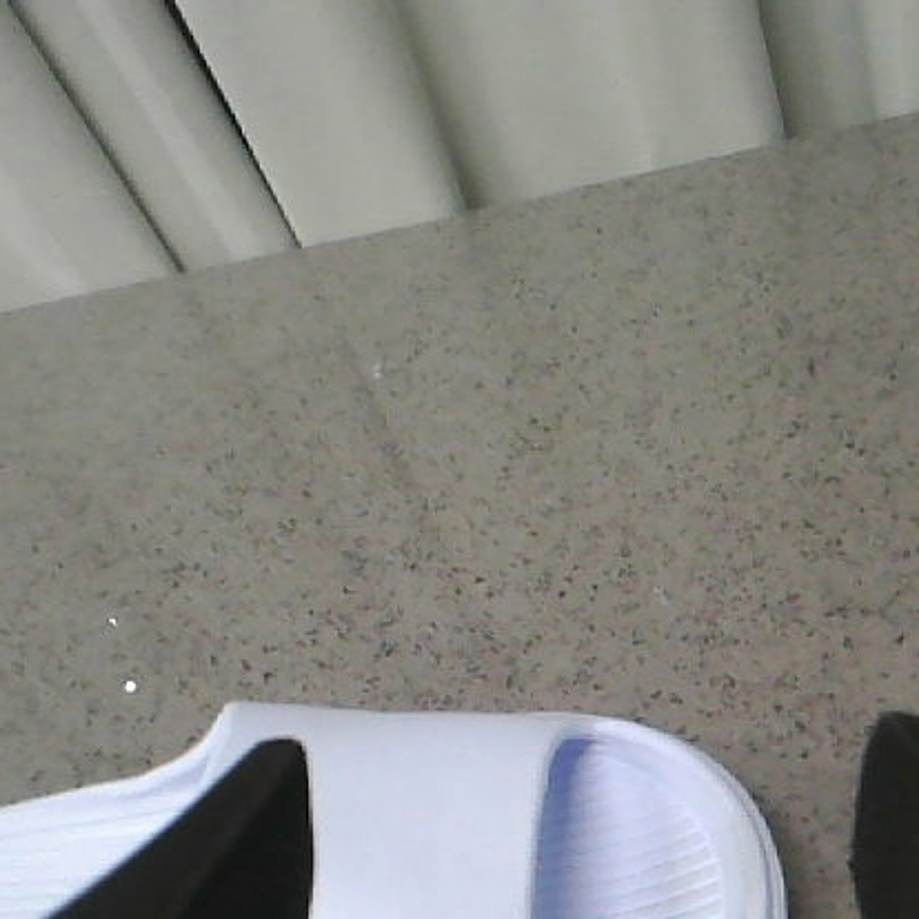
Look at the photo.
wrist camera: gripper needs up or down to point at the slipper near (547, 889)? Use a full sentence.
Answer:
To line up on the slipper near (547, 889), the camera view shows the gripper should go down.
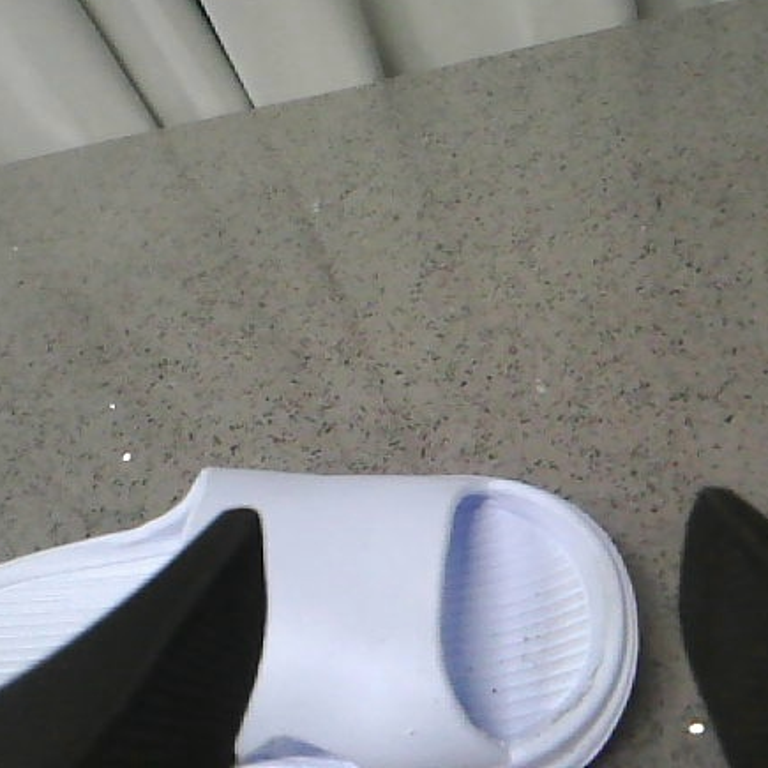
wrist camera: gripper needs up or down to point at the slipper near (452, 622)? Use a full sentence.
Answer:
To line up on the slipper near (452, 622), the camera view shows the gripper should go down.
